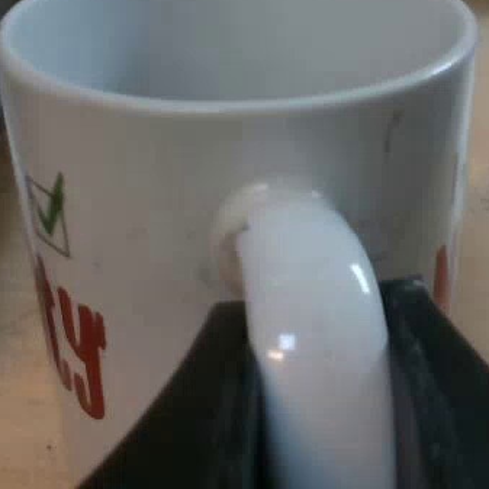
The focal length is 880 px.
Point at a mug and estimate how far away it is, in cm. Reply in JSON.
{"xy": [235, 125], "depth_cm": 11.6}
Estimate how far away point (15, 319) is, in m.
0.249
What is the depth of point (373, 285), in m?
0.103
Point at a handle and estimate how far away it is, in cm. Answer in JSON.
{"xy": [315, 321], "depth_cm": 9.6}
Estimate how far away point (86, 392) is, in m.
0.150
